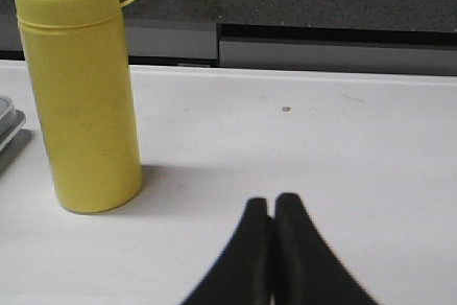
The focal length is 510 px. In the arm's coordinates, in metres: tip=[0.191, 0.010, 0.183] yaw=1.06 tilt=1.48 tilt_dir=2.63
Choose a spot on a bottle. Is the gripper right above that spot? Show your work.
Bottle: at (68, 6)
Going straight down, the gripper lands: below the image
Offset right in the image ~ -0.123 m
Offset up in the image ~ 0.201 m
Image right, in the arm's axes = (cos(yaw), sin(yaw)) = (cos(1.06), sin(1.06)) = (0.489, 0.872)
Image up, in the arm's axes = (-sin(yaw), cos(yaw)) = (-0.872, 0.489)
Move = offset right * image right + offset up * image up = -0.123 * (0.489, 0.872) + 0.201 * (-0.872, 0.489) = (-0.235, -0.009) m
Goal = tip + move = (0.191, 0.010) + (-0.235, -0.009) = (-0.044, 0.001) m
Length of the move = sqrt((-0.235)**2 + (-0.009)**2) = 0.235 m
Lined up (within 0.02 m)? 0.235 >= 0.02, so no
